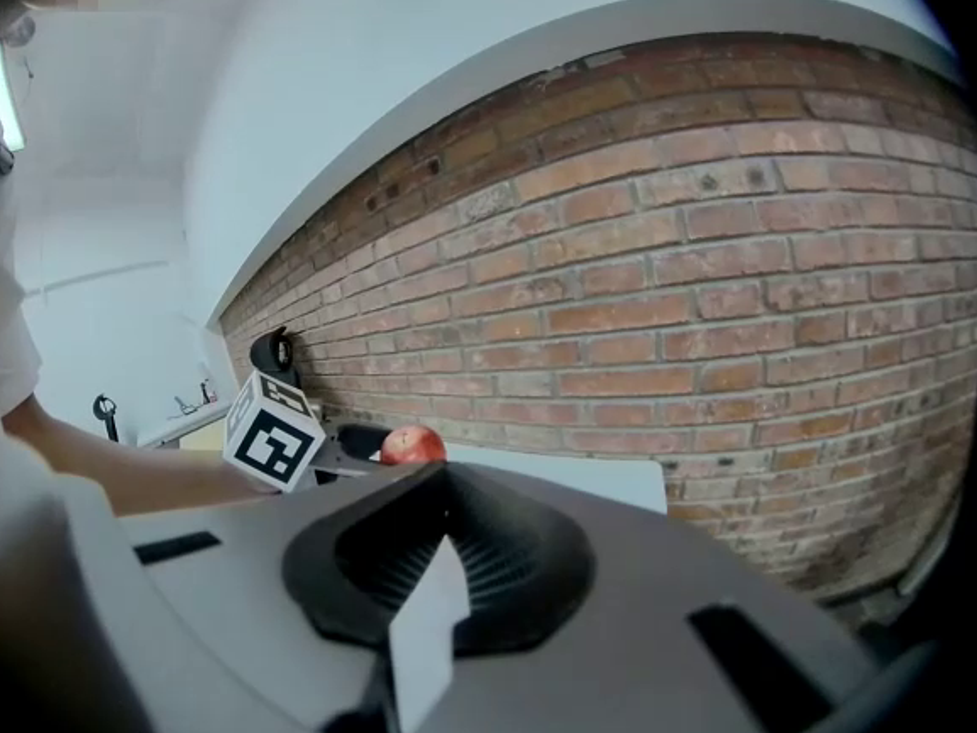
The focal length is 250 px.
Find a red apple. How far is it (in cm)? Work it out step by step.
Location: (408, 442)
Opposite edges: (382, 446), (443, 441)
Apparent span = sqrt((443 - 382)**2 + (446 - 441)**2) = 61 px
Real span ~ 7.1 cm
Distance = focal length * real span / apparent span = 250 * 7.1 / 61 = 29.1 cm
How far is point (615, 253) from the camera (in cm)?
34.4
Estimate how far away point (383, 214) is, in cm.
54.2
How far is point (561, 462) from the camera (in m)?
0.454
